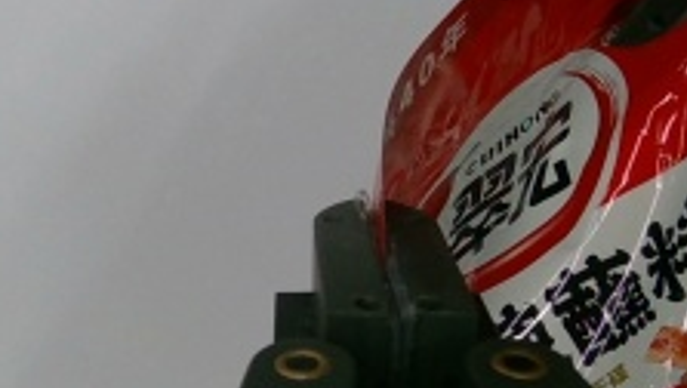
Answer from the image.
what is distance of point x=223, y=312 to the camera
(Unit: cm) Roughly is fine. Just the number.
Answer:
27
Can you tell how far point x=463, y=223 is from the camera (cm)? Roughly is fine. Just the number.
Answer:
17
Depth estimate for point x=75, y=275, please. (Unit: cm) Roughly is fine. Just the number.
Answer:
28
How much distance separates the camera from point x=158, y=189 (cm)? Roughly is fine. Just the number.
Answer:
29
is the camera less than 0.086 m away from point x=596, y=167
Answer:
no
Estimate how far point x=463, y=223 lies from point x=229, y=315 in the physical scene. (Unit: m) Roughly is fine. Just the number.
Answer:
0.13
